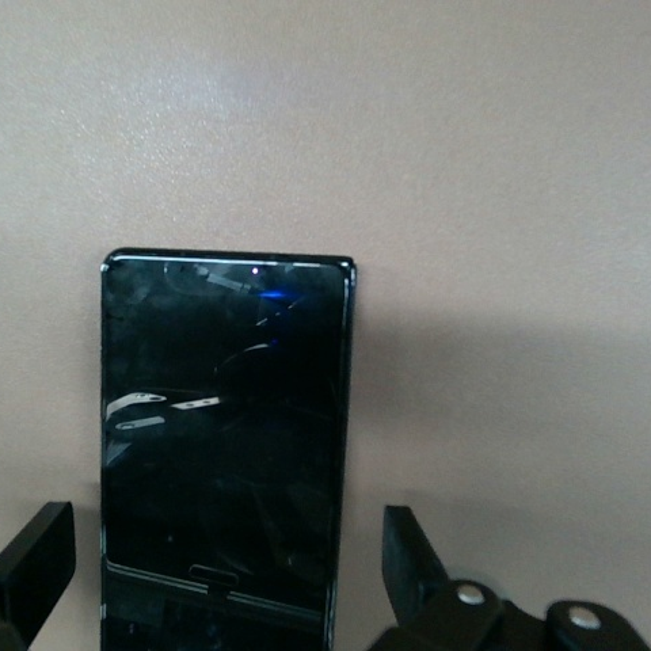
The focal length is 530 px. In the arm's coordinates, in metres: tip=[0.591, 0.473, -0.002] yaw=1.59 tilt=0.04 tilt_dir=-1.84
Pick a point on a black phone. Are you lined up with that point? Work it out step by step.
Black phone: at (227, 345)
Spot straight below the gripper: (233, 518)
Offset right in the image ≈ 0.000 m
Offset up in the image ≈ 0.056 m
Image right, in the arm's axes = (cos(yaw), sin(yaw)) = (cos(1.59), sin(1.59)) = (-0.019, 1.000)
Image up, in the arm's axes = (-sin(yaw), cos(yaw)) = (-1.000, -0.019)
Move = offset right · image right + offset up · image up = 0.000 · (-0.019, 1.000) + 0.056 · (-1.000, -0.019) = (-0.056, -0.001) m
Goal = tip + move = (0.591, 0.473) + (-0.056, -0.001) = (0.535, 0.472) m
Length of the move = √((-0.056)² + (-0.001)²) = 0.056 m
Lined up (within 0.02 m)? 0.056 ≥ 0.02, so no
